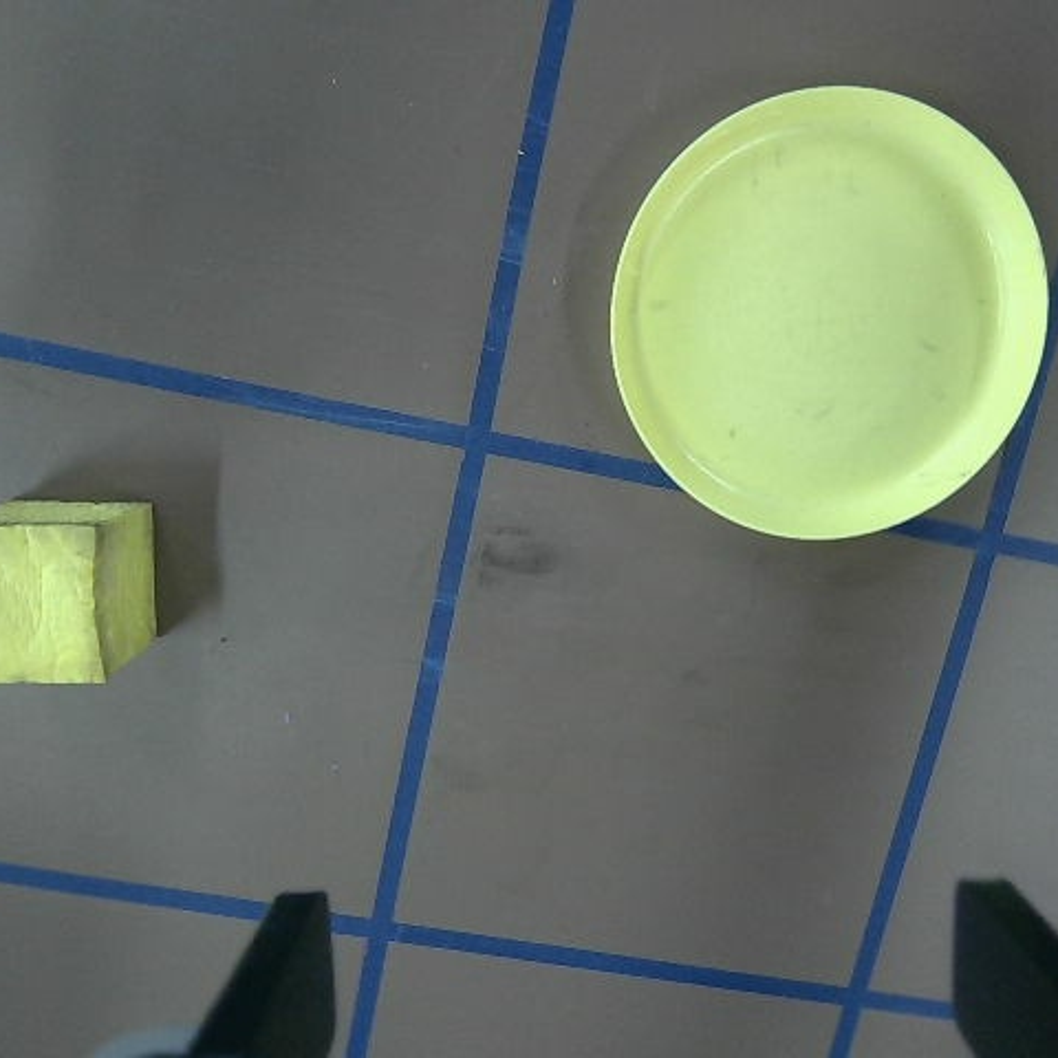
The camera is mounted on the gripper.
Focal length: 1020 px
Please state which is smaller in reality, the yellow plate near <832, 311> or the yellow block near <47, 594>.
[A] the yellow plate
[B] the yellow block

[B]

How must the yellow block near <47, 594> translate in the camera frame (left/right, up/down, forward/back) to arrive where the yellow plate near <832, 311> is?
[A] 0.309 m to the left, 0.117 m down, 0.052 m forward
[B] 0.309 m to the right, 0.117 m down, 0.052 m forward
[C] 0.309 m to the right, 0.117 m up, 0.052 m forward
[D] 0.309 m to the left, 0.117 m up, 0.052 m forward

[C]

